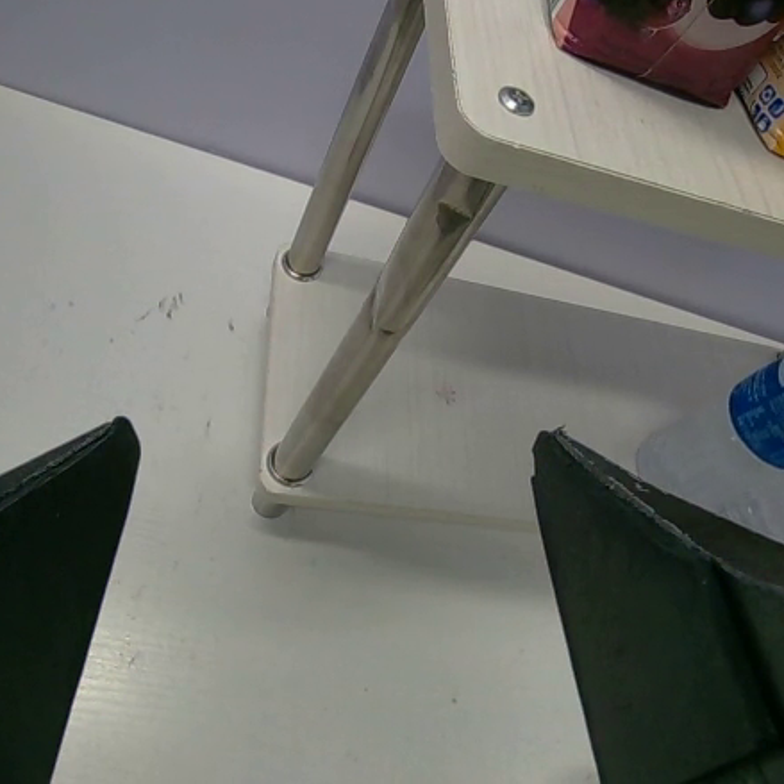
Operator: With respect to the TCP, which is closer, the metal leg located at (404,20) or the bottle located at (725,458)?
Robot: the metal leg
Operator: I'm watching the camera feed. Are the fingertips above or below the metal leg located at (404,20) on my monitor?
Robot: below
